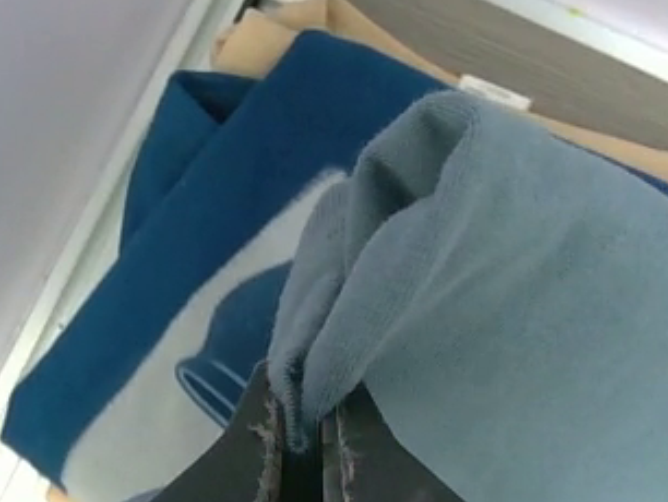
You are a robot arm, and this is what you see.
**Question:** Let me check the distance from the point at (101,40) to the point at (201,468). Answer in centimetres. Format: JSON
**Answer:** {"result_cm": 27.5}

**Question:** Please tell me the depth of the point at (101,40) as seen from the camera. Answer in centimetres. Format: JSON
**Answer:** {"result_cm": 33.9}

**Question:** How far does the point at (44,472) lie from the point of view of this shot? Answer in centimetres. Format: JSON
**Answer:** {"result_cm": 30.9}

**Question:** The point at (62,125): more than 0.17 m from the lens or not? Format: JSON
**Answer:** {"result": true}

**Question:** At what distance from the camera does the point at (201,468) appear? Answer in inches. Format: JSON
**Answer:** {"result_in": 3.9}

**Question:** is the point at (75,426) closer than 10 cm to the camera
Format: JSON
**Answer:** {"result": false}

